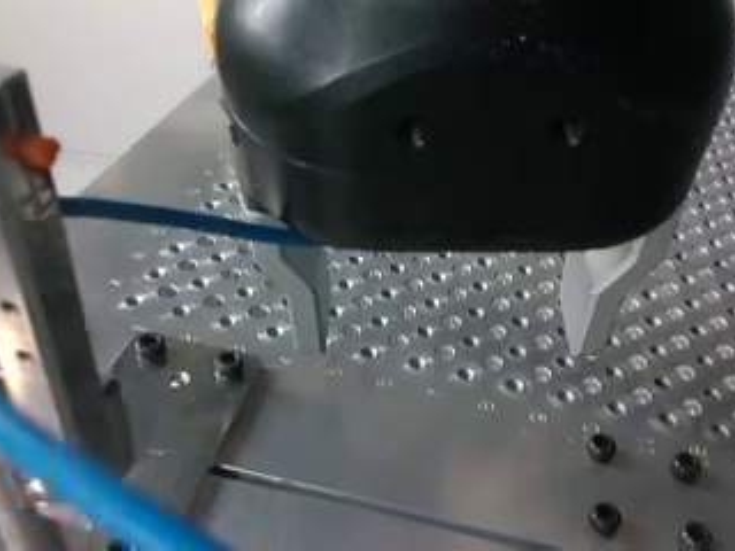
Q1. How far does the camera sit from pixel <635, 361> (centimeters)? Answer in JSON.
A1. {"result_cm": 29.3}

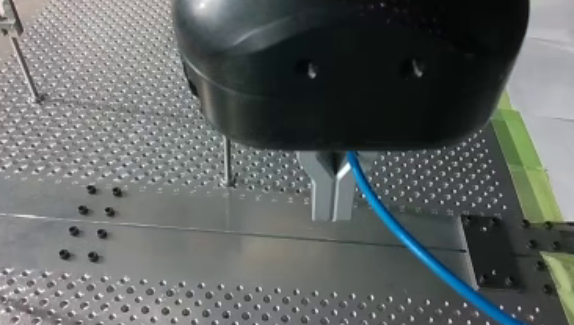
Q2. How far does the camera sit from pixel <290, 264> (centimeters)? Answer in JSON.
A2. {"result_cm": 52.1}

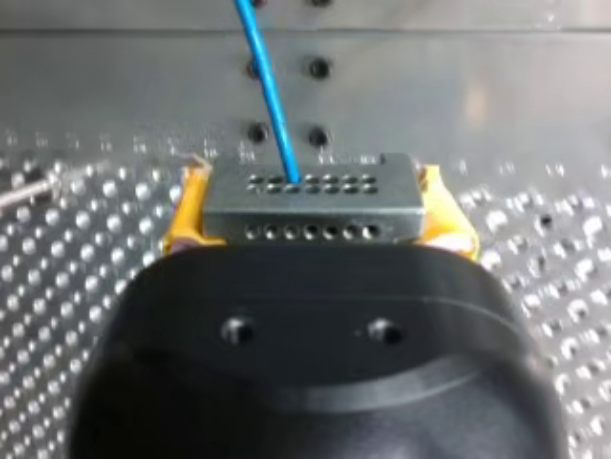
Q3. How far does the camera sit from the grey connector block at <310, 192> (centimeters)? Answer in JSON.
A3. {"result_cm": 12.9}

